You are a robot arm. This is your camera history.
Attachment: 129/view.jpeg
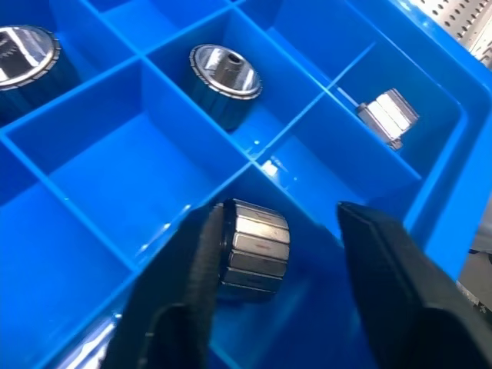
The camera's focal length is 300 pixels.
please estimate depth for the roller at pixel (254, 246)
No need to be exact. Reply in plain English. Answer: In camera coordinates, the roller at pixel (254, 246) has a depth of 10 cm.
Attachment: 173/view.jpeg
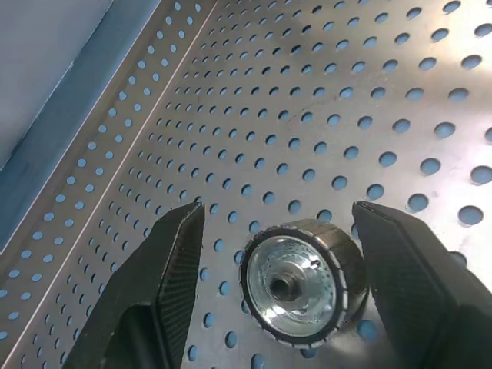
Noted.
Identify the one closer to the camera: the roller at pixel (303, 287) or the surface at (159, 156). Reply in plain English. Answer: Between the surface at (159, 156) and the roller at pixel (303, 287), the nearer to the camera turns out to be the roller at pixel (303, 287).
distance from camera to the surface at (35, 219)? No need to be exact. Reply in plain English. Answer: Looking through the camera, the surface at (35, 219) is about 22 cm away.
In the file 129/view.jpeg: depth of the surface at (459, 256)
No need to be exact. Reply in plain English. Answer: The distance between the lens and the surface at (459, 256) is 10 cm.
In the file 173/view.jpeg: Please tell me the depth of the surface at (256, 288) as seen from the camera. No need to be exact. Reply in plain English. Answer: Seen from the camera, the surface at (256, 288) lies at a depth of 10 cm.
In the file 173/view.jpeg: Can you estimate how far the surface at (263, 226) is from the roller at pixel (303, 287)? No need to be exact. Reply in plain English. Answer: Going straight from the roller at pixel (303, 287) to the surface at (263, 226) covers 6 cm.
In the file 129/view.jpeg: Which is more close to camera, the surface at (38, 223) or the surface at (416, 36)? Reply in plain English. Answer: The nearer to the camera, of the surface at (38, 223) and the surface at (416, 36), is the surface at (38, 223).
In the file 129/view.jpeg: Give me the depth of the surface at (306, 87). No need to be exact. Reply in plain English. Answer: In camera coordinates, the surface at (306, 87) has a depth of 13 cm.
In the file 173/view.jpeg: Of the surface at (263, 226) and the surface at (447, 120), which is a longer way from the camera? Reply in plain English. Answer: Seen from the camera, of the surface at (263, 226) and the surface at (447, 120) the further one is the surface at (263, 226).
